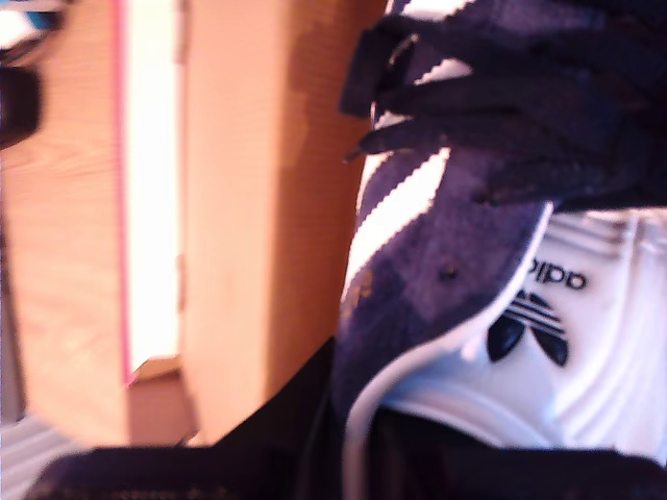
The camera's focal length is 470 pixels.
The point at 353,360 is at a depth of 3.6 in.
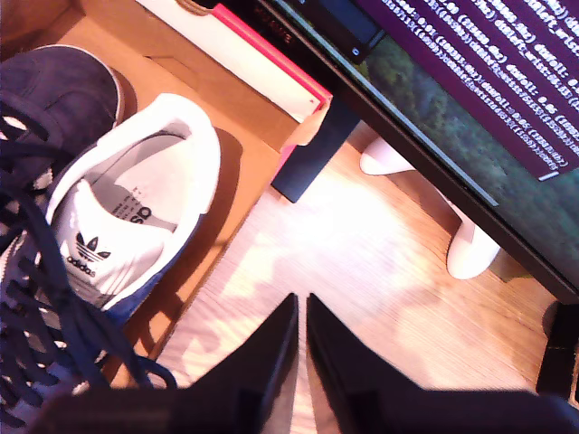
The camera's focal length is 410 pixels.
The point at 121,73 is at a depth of 12.8 in.
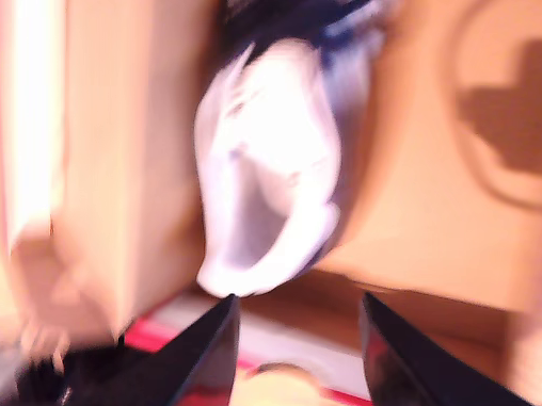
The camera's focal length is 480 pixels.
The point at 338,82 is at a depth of 9.9 in.
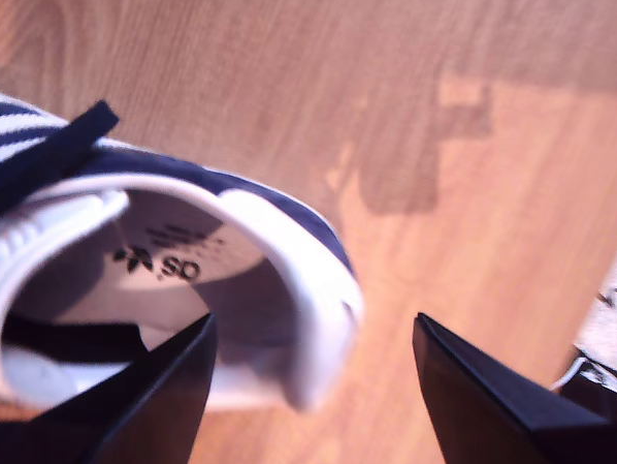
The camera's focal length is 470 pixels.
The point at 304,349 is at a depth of 5.4 in.
